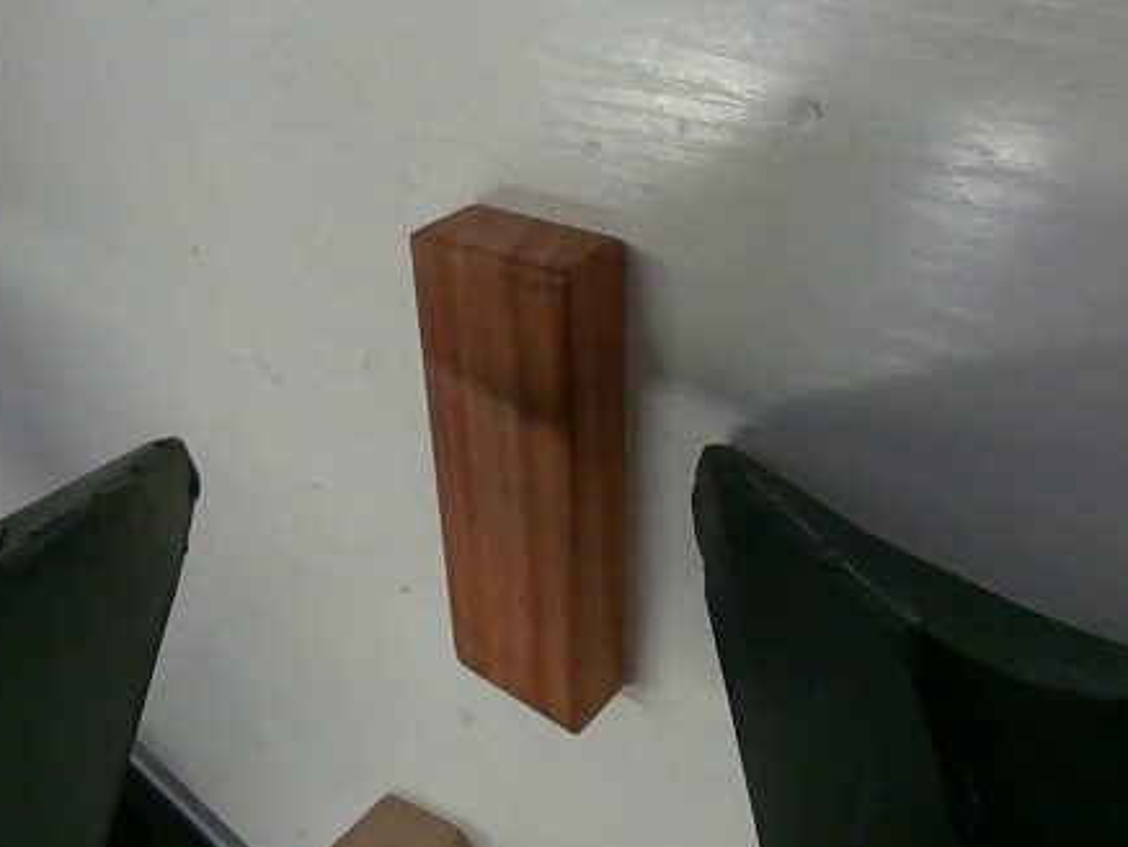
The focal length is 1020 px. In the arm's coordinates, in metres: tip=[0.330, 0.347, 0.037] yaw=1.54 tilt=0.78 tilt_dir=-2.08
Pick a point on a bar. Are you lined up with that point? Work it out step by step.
Bar: pixel (527, 460)
Where the gripper would land if lowered straight down: (493, 434)
Error right in the picture ~ 0.007 m
Error up in the picture ~ -0.002 m
Picture right, in the arm's axes = (cos(yaw), sin(yaw)) = (cos(1.54), sin(1.54)) = (0.031, 1.000)
Picture up, in the arm's axes = (-sin(yaw), cos(yaw)) = (-1.000, 0.031)
Move = error right * picture right + error up * picture up = 0.007 * (0.031, 1.000) + (-0.002) * (-1.000, 0.031) = (0.002, 0.007) m
Goal = tip + move = (0.330, 0.347) + (0.002, 0.007) = (0.332, 0.354) m
Distance to move = sqrt(0.002**2 + 0.007**2) = 0.007 m
Lined up (within 0.02 m)? 0.007 < 0.02, so yes
